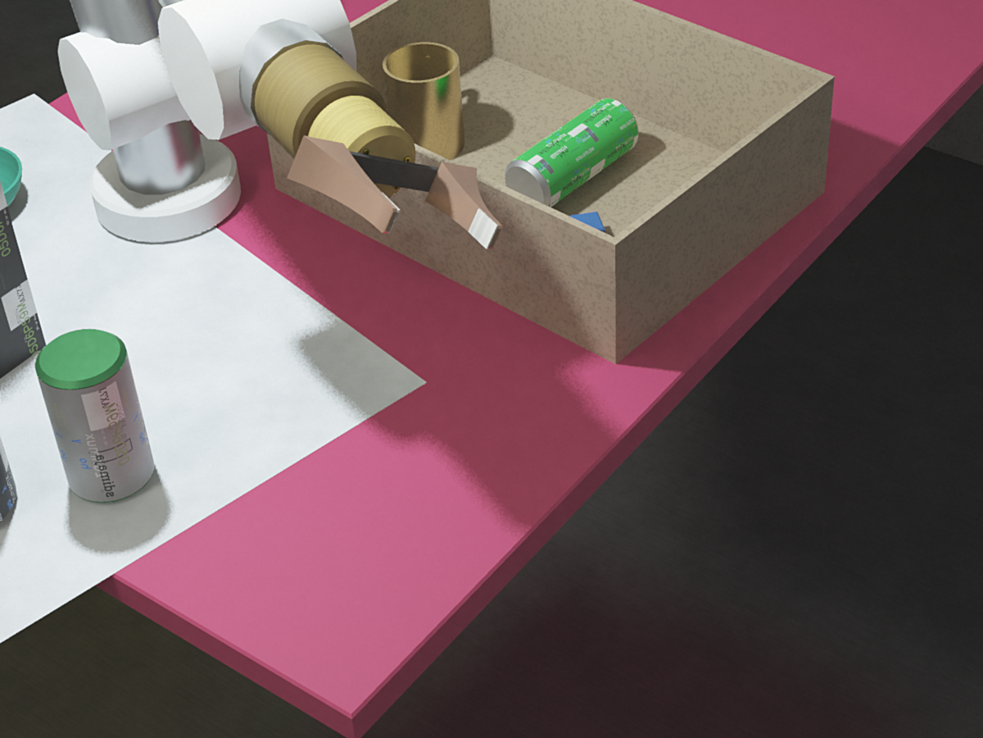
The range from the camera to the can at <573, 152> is 5.1 feet.
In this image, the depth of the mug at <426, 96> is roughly 5.2 feet.
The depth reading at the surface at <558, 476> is 4.4 feet.
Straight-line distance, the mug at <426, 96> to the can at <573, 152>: 0.5 feet.
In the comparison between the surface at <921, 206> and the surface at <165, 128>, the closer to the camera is the surface at <165, 128>.
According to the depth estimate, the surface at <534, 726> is 6.5 feet from the camera.
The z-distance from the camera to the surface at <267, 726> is 6.5 feet.
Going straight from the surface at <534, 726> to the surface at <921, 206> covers 3.7 feet.
